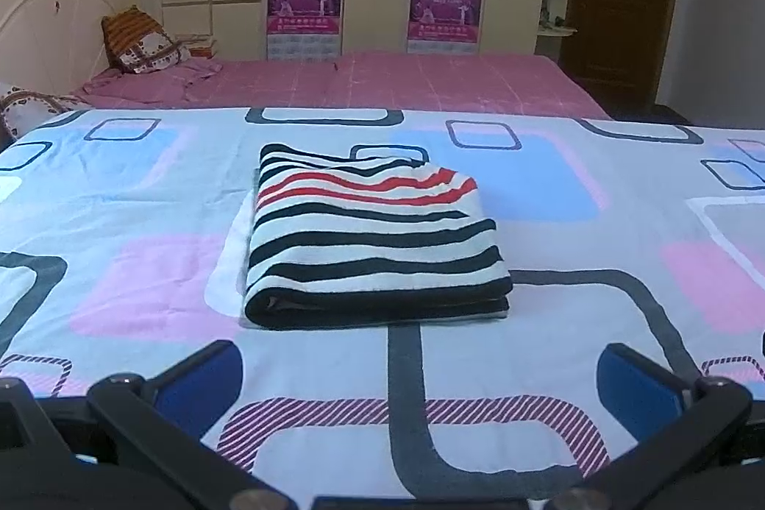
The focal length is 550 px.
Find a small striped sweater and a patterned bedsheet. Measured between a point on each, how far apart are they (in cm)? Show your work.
Small striped sweater: pixel (383, 240), depth ~ 47.3 cm
Patterned bedsheet: pixel (93, 250), depth ~ 47.4 cm
Gap in the image plane ~ 29.2 cm
Depth gap = 47.4 - 47.3 = 0.1 cm
Straight-line distance = sqrt(gap in the image plane**2 + depth gap**2) = sqrt(29.2**2 + 0.1**2) = 29.2 cm
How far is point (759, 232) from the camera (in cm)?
63.7
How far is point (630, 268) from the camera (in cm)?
53.7
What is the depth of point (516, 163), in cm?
76.3
